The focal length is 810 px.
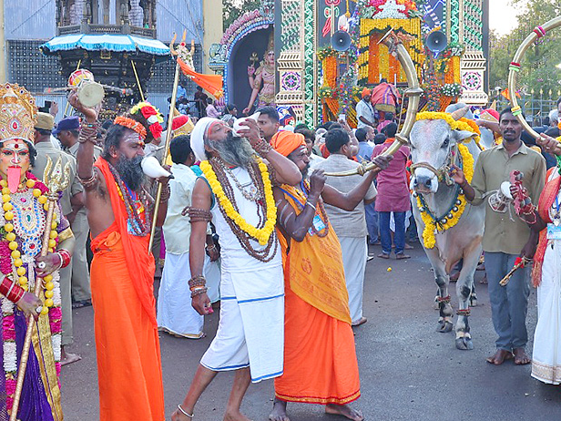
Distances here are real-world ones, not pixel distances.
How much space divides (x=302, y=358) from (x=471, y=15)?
19.4 m

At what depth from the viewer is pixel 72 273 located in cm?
816

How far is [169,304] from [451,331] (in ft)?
8.34

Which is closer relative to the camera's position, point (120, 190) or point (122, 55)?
point (120, 190)

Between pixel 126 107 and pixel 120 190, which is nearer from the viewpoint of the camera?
pixel 120 190

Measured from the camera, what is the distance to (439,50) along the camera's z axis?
1986cm

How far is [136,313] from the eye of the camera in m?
4.57

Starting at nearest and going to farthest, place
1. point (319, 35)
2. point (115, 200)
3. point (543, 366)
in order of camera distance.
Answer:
point (115, 200), point (543, 366), point (319, 35)

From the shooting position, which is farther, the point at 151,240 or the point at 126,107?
the point at 126,107

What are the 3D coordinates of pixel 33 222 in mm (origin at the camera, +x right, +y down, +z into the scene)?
(-1346, 66, 4395)

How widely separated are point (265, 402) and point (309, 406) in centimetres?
31

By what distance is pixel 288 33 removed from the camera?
74.6 feet

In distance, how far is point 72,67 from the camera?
65.9ft

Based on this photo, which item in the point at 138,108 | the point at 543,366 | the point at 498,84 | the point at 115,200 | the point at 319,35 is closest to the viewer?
the point at 115,200

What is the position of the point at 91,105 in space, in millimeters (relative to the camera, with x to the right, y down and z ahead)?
(-1035, -577, 4404)

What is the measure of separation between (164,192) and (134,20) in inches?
635

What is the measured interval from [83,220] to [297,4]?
15.8 meters

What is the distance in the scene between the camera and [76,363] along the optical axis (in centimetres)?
645

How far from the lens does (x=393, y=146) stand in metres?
4.91

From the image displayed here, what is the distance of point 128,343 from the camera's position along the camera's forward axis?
177 inches

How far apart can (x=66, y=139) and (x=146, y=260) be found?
2.83m

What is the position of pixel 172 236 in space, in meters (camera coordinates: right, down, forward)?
(-0.98, 0.24, 7.37)

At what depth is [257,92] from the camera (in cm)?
2421
